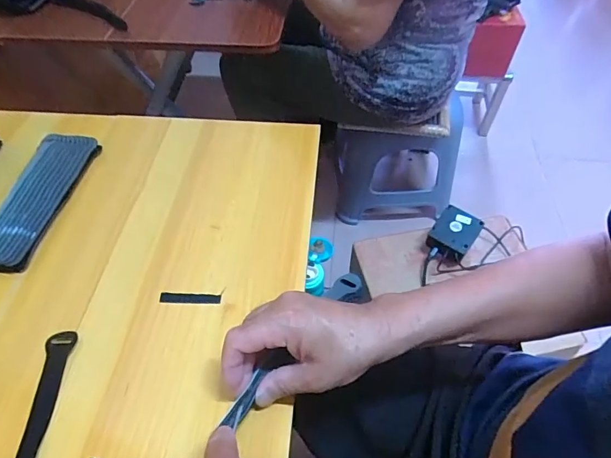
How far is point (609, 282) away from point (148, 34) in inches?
41.30

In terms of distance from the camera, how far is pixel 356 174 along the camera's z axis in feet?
3.39

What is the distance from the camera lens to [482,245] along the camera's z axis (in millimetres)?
781

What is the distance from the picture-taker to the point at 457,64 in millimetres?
749

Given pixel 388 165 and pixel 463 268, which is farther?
pixel 388 165

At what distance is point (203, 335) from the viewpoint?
0.40 m

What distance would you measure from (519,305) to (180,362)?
0.30 m

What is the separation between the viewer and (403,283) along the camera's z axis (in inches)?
29.55

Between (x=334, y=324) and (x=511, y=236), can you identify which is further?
(x=511, y=236)

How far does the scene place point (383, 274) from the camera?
75.9 centimetres

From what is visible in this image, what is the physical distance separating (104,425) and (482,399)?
34.7 cm

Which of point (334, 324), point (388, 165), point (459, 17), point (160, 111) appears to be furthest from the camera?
point (388, 165)

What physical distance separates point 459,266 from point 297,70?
46.1cm

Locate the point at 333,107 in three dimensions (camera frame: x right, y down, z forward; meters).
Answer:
(0.056, -0.245, 0.843)

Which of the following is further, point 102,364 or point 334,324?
point 102,364

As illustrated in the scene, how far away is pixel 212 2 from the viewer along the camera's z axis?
76.7cm

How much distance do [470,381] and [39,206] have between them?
51.5 centimetres

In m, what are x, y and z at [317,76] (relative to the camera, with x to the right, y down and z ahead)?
(0.023, -0.280, 0.768)

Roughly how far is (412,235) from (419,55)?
1.043ft

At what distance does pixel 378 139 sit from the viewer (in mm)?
955

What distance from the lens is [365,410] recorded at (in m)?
0.47

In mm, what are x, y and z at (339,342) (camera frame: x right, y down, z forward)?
(26, 88, 322)

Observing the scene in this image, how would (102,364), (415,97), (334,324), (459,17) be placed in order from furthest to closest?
(415,97)
(459,17)
(102,364)
(334,324)
